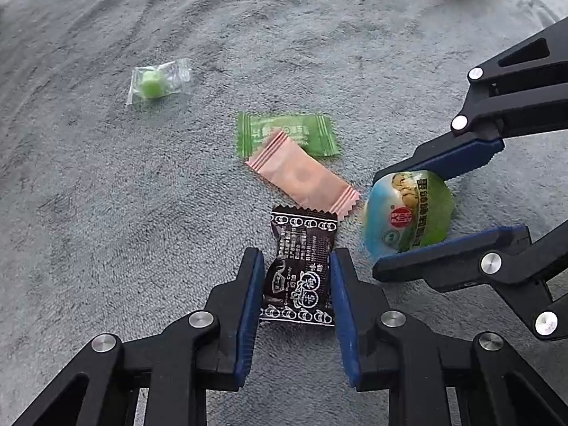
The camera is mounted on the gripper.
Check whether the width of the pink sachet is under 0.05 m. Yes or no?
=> Yes.
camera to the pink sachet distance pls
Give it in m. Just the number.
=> 0.14
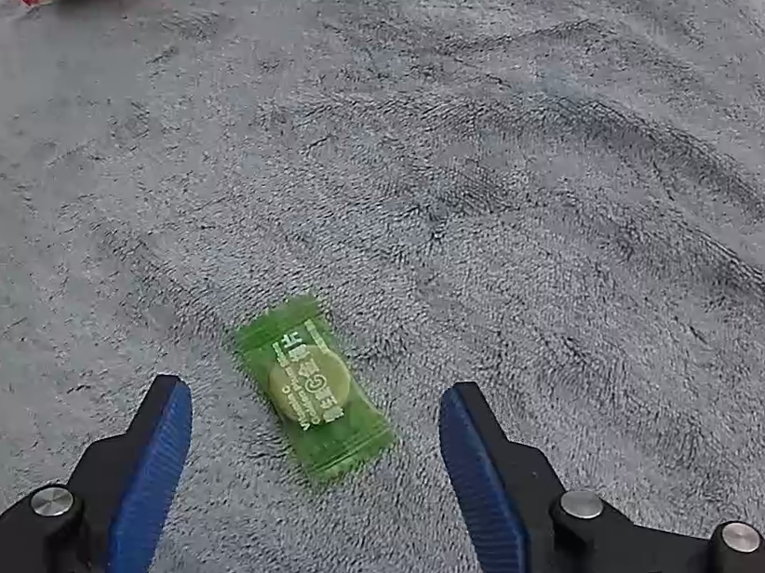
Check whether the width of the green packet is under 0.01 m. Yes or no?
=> No.
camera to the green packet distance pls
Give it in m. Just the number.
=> 0.15
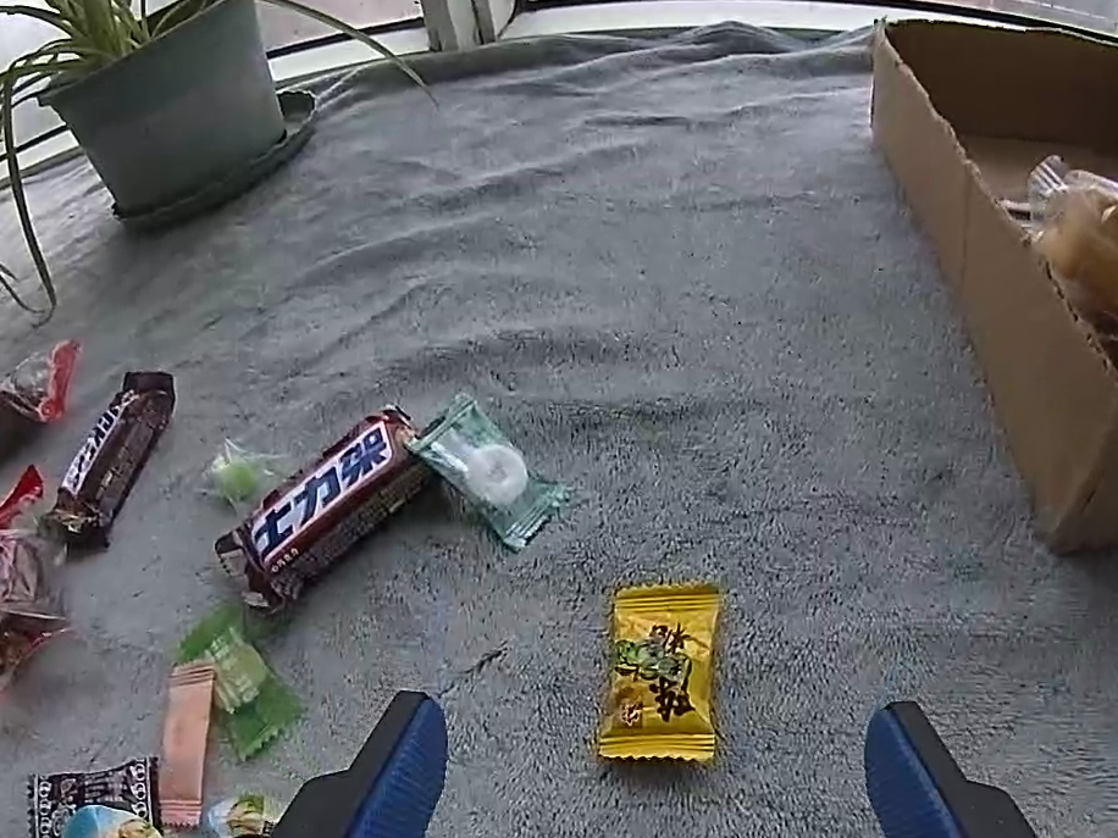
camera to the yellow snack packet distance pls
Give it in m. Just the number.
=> 0.17
